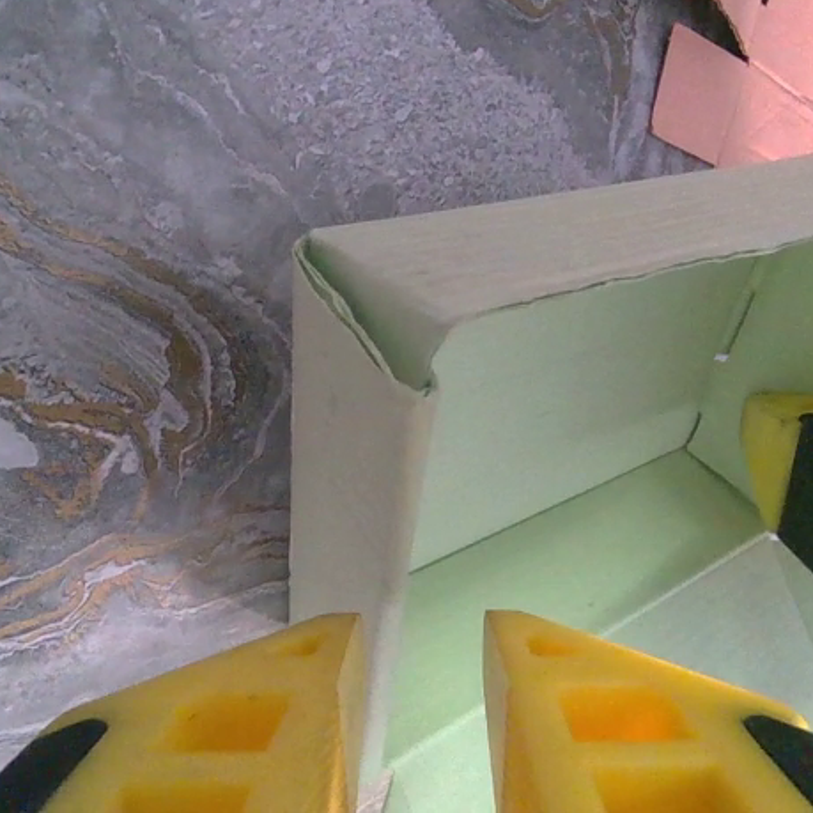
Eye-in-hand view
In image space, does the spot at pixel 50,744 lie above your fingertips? no
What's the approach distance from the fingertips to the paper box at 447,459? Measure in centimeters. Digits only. 7.8
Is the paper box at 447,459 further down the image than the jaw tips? no
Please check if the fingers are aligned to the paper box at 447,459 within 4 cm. yes
